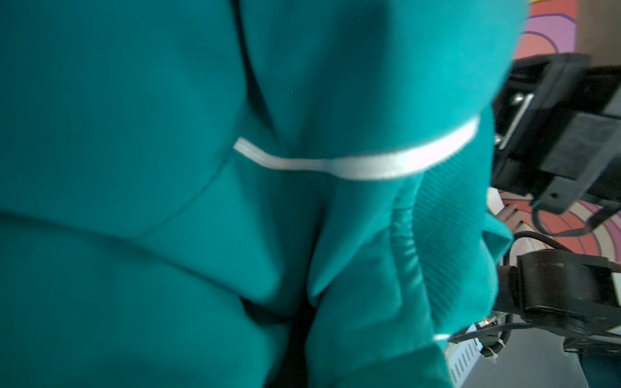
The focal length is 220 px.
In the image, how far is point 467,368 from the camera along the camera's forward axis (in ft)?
1.033

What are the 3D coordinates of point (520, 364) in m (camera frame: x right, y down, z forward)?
(0.369, 0.286, 0.382)

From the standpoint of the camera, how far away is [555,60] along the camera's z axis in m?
0.107

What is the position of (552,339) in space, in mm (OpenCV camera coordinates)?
(509, 294, 459)

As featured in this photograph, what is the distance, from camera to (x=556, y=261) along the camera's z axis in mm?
263

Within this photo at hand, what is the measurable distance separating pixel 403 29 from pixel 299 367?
8.1 cm

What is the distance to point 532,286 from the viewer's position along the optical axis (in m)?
0.269

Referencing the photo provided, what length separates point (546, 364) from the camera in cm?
42.4

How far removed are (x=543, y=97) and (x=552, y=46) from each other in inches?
20.92

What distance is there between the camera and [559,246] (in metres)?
0.294

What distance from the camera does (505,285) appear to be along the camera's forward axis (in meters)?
0.302

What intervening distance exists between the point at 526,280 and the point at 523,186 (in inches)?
9.21

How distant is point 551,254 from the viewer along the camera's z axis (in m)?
0.269

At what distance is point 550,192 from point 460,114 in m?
0.119

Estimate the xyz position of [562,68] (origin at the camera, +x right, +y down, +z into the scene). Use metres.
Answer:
(0.123, -0.056, 0.106)

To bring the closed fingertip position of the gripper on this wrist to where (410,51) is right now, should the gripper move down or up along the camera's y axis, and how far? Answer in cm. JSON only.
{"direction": "up", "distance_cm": 7.5}

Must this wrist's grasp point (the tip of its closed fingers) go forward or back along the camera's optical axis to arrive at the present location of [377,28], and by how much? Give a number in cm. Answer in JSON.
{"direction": "back", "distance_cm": 5.4}

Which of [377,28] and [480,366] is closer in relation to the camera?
[377,28]

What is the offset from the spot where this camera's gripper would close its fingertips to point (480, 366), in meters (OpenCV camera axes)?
(0.257, 0.200, 0.234)

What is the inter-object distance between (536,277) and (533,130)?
0.836 feet

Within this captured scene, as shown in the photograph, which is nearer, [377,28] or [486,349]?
[377,28]

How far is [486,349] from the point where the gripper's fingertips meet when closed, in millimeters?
418

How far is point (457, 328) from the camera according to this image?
6.6 cm

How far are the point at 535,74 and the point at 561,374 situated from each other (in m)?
0.656
